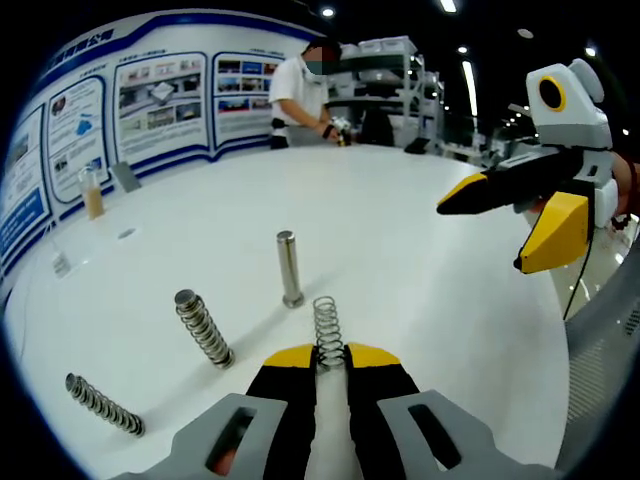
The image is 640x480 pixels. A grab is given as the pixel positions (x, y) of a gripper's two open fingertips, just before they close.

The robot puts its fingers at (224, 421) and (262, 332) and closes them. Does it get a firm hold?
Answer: No

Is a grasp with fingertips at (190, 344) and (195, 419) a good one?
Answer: No

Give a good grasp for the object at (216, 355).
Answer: [[206, 301], [206, 379]]

